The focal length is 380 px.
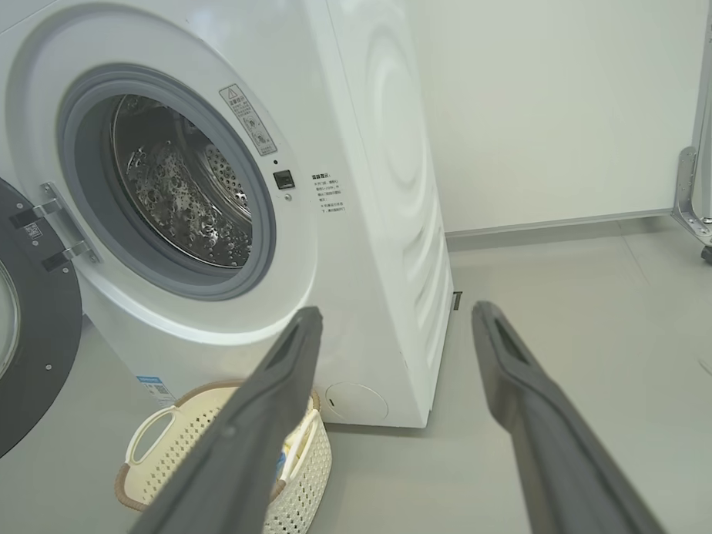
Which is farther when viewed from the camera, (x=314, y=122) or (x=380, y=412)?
(x=380, y=412)

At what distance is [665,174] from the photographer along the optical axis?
86.0 cm

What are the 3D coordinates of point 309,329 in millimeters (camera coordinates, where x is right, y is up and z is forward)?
(-12, -16, 99)

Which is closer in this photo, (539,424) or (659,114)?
(539,424)

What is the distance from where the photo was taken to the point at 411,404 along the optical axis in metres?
0.59

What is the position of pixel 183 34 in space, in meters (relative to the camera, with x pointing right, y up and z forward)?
(-0.177, 0.239, 0.404)

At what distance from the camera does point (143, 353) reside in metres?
0.74

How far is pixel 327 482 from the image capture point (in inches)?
24.41

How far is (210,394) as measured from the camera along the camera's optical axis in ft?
2.30

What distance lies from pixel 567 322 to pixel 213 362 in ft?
2.26

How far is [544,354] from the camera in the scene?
708mm

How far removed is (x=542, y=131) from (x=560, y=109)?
0.06 m

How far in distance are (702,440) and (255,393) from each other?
2.255 ft

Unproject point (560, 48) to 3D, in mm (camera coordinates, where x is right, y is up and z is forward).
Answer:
(453, 487, 795)

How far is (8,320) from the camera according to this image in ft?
1.79

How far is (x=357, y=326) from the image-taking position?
1.748 feet

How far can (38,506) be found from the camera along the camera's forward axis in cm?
76.0

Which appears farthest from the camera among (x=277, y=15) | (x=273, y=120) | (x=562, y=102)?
(x=562, y=102)

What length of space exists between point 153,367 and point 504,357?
80.4cm

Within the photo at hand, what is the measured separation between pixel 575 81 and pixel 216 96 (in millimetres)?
794

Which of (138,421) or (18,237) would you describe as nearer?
(18,237)

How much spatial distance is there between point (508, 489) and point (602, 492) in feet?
1.85

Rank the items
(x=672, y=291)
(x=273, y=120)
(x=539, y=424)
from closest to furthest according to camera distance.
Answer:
(x=539, y=424)
(x=273, y=120)
(x=672, y=291)
